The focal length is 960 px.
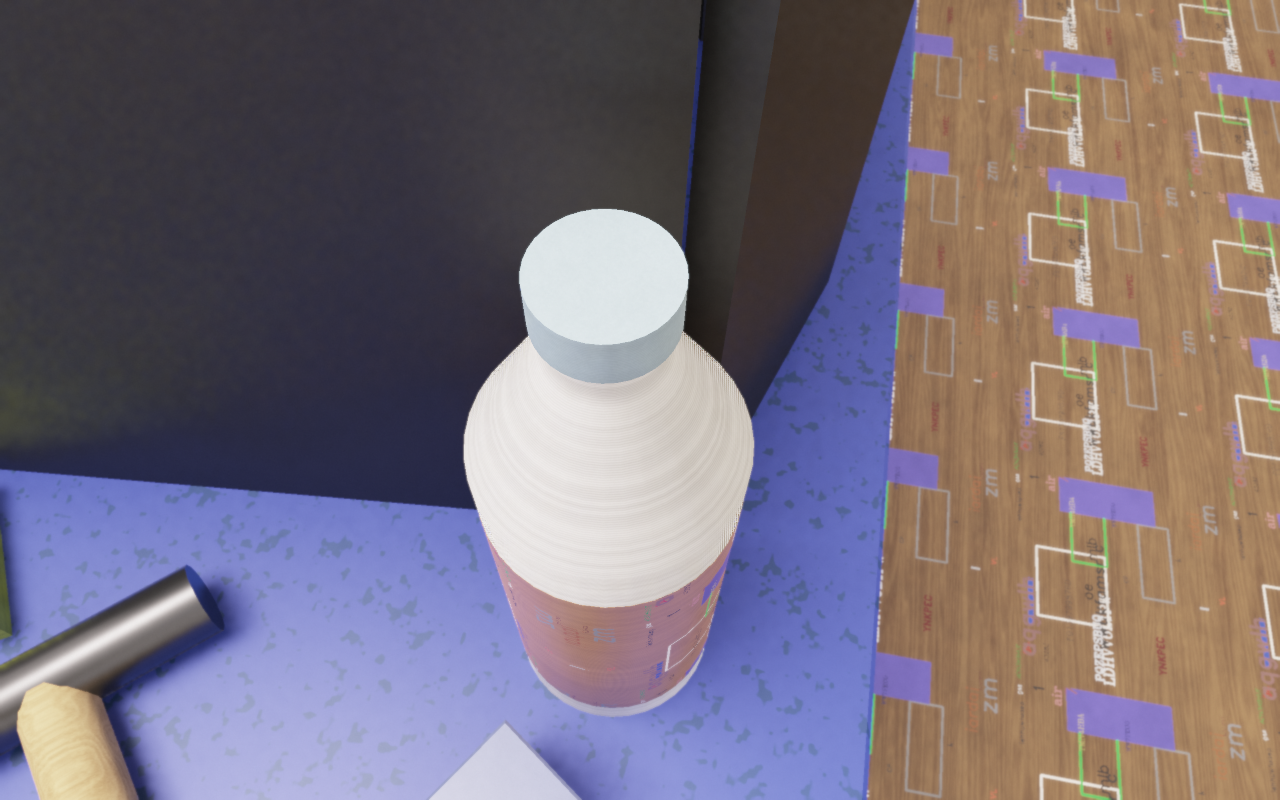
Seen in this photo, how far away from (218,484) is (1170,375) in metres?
1.283

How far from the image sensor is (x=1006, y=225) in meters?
1.426

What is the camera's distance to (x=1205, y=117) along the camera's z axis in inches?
60.75

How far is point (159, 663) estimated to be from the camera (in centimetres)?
33.1

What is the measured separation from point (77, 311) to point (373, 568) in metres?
0.140

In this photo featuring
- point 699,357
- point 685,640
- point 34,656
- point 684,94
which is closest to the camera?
point 684,94

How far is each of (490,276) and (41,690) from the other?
0.215 m

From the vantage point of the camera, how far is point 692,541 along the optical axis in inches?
8.25

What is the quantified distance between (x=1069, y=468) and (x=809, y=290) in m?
0.986

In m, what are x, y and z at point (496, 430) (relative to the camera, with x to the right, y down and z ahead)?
(-0.031, 0.007, 0.205)

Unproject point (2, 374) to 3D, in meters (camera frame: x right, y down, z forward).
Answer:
(-0.206, -0.008, 0.308)

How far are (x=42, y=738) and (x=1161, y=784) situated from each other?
110.0cm

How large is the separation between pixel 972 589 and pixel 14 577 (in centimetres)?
102.3

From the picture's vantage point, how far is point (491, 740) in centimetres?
28.4

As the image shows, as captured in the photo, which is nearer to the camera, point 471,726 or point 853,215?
point 471,726

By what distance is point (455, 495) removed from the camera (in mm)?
363

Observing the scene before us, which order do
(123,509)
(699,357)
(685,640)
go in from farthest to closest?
1. (123,509)
2. (685,640)
3. (699,357)

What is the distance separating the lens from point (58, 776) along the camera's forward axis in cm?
29.9

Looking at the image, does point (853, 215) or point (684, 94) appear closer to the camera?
point (684, 94)

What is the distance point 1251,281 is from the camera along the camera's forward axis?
1380 millimetres

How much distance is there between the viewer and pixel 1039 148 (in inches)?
59.22

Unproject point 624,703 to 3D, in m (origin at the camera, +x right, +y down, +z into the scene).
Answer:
(-0.005, 0.101, 0.317)

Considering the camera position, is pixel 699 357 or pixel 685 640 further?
pixel 685 640
